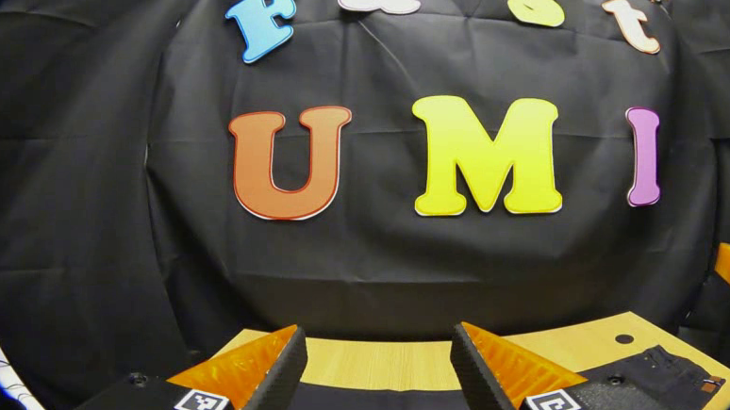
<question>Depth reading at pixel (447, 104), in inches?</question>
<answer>25.2in</answer>
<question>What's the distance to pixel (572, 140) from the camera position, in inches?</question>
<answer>23.7in</answer>
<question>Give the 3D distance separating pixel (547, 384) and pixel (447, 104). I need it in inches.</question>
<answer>26.4in</answer>
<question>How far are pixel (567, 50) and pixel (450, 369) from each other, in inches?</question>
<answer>37.7in</answer>
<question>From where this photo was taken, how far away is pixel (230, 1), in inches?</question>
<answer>28.7in</answer>
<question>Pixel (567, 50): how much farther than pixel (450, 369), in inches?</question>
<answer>4.0in</answer>
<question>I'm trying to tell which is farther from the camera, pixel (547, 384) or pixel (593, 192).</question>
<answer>Pixel (593, 192)</answer>
